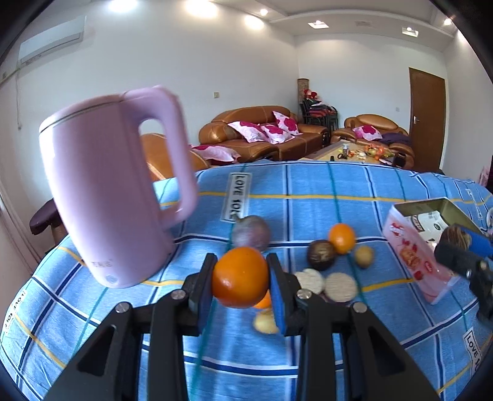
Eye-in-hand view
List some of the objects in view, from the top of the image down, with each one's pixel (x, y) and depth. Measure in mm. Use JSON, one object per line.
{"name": "brown leather sofa", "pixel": [384, 125], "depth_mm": 2456}
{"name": "pink floral pillow", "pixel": [289, 125], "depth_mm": 2692}
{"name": "brown leather sofa", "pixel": [217, 131], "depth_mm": 2139}
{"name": "pink floral pillow", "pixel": [252, 132], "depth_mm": 2043}
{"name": "pink floral pillow", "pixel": [368, 132], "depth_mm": 2460}
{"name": "pink floral pillow", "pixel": [275, 134], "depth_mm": 2244}
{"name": "brown leather sofa", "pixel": [154, 146], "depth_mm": 941}
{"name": "pink floral pillow", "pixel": [218, 153], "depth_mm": 1314}
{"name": "coffee table", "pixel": [324, 154], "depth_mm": 1590}
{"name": "pink electric kettle", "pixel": [97, 172], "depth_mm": 135}
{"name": "dark brown round fruit", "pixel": [321, 254], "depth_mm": 192}
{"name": "beige round slice", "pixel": [311, 279], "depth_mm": 156}
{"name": "beige round slice", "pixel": [340, 287], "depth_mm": 142}
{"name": "beige round slice", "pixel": [264, 322], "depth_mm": 136}

